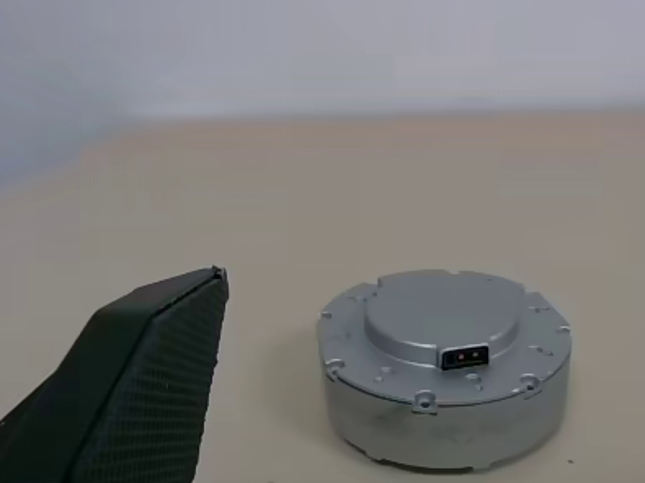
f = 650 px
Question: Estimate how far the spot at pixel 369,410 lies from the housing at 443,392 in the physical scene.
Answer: 0.025 m

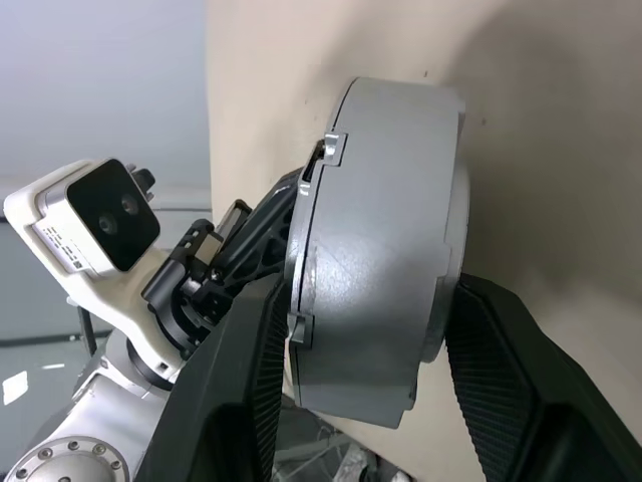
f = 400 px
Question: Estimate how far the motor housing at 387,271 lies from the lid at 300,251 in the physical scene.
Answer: 0.018 m

